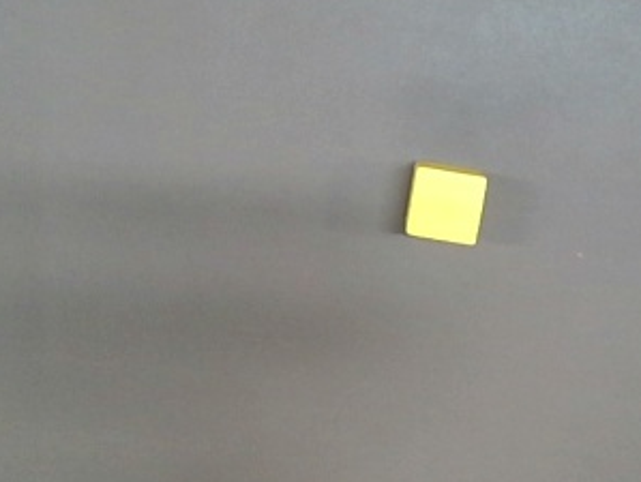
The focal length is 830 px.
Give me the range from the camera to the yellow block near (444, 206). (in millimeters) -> around 574 millimeters
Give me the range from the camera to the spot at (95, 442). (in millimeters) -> around 687 millimeters
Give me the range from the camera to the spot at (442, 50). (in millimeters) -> around 597 millimeters
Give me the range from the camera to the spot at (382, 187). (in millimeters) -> around 621 millimeters
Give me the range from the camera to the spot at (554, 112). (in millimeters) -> around 596 millimeters
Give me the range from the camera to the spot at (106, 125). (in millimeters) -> around 635 millimeters
